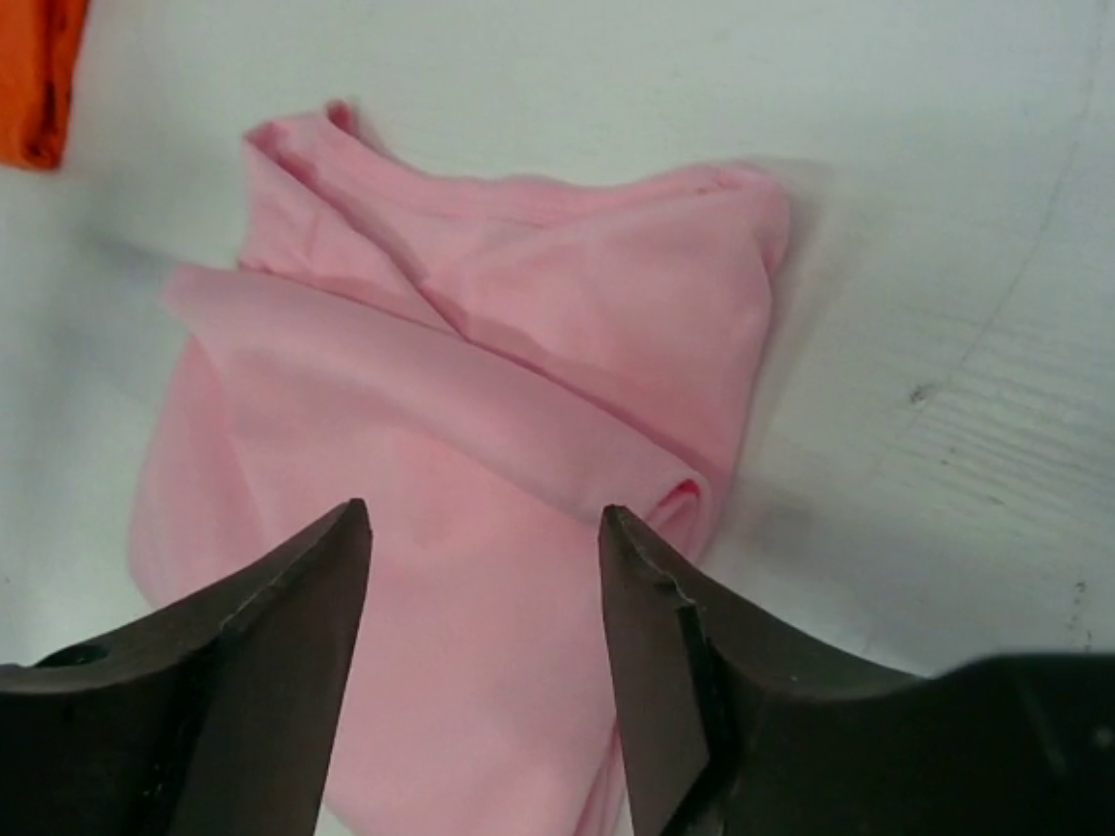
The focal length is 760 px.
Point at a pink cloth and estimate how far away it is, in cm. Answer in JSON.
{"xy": [489, 360], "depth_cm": 22.4}
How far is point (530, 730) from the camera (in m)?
0.219
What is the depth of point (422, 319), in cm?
25.8
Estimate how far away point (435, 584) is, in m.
0.247
